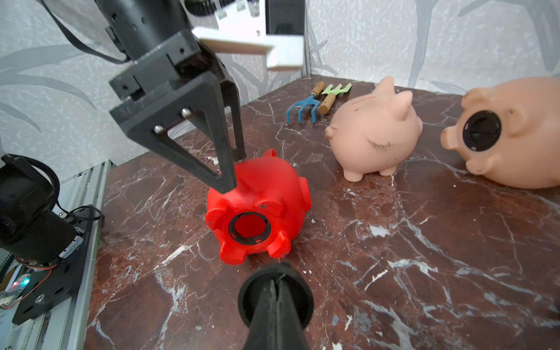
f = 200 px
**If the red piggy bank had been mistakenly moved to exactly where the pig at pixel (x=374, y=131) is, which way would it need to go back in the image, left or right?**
Left

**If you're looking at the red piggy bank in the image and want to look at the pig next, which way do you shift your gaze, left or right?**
Right

